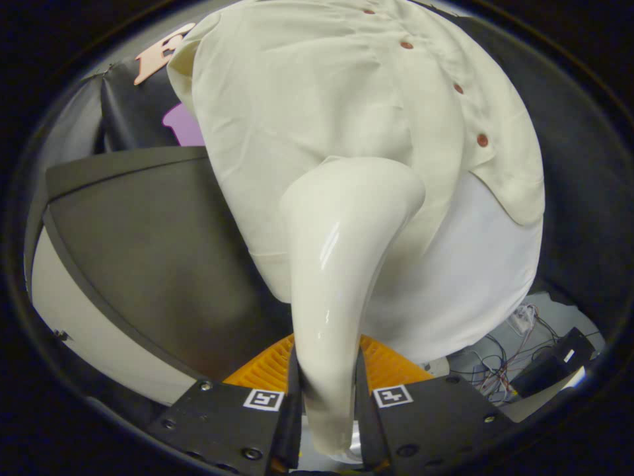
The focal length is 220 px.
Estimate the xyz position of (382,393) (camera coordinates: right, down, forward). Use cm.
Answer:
(2.4, 6.7, 5.8)

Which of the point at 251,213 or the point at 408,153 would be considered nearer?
the point at 408,153

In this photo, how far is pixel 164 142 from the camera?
1.448ft

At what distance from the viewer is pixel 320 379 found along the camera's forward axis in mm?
92

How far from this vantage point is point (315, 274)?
0.354ft

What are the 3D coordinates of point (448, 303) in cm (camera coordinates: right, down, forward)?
(14.9, 8.5, 20.3)

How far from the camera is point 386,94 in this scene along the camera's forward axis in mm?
145

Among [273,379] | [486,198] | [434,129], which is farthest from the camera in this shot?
[486,198]

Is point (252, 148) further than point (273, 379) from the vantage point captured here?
Yes

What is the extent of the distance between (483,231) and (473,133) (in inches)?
5.00

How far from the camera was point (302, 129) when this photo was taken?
0.518ft

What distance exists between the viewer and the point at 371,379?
0.077 m

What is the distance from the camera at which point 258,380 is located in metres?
0.079

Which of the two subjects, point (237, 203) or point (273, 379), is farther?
point (237, 203)

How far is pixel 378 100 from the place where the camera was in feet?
0.486

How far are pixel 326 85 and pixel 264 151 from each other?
86 mm

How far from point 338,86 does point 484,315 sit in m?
0.332

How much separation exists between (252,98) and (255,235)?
0.149m

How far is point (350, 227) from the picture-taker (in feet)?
0.354

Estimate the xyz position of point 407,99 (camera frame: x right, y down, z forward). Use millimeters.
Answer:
(80, -147, 145)

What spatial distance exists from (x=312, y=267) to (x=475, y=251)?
20.0 cm

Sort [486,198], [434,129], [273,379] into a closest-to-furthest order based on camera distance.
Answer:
[273,379] → [434,129] → [486,198]

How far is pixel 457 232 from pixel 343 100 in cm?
18.3
